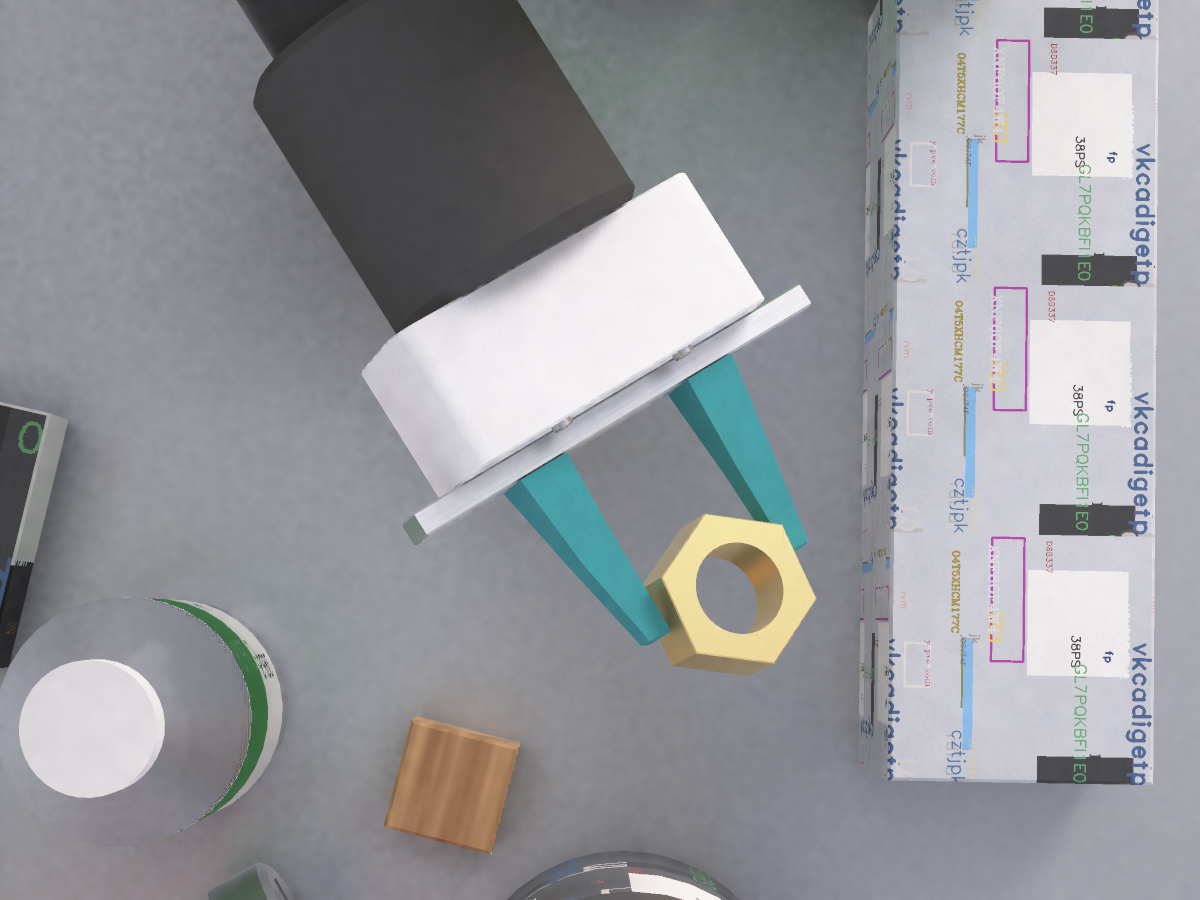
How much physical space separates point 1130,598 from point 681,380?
0.431ft

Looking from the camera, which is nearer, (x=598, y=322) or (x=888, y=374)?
(x=598, y=322)

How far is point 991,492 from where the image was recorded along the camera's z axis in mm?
708

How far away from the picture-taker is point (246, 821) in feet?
2.552

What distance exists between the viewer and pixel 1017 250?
712mm

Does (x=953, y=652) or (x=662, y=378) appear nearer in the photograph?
(x=662, y=378)

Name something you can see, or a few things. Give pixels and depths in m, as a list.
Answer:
- nut [768, 578]: 0.658 m

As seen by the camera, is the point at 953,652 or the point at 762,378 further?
the point at 762,378

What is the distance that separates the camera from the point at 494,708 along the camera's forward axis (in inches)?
30.71

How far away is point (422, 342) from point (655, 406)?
6.47 inches

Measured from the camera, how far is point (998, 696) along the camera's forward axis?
27.77 inches

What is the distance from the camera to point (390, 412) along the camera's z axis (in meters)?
0.652

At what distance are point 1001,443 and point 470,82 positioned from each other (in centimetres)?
16.7

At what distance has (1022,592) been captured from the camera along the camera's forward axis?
70.7 centimetres

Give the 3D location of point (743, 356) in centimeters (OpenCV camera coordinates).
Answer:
(3.9, -2.5, 78.6)

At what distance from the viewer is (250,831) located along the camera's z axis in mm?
778

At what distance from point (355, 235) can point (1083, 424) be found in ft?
0.620

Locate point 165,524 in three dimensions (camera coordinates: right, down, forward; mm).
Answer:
(-117, 20, 782)
